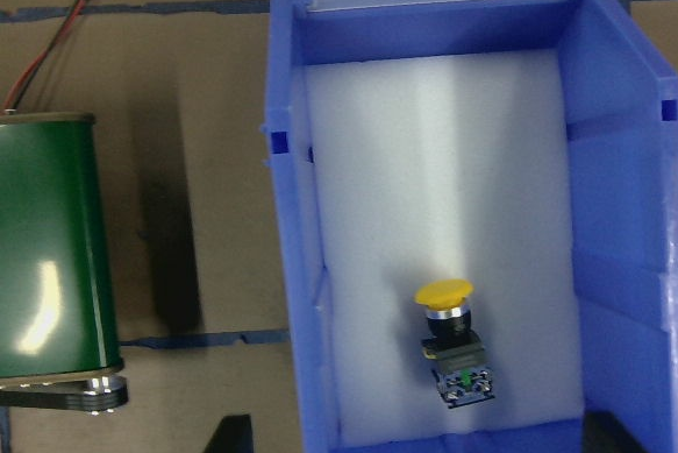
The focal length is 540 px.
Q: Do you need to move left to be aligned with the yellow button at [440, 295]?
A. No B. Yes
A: A
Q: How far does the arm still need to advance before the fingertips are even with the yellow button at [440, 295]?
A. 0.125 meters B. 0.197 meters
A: B
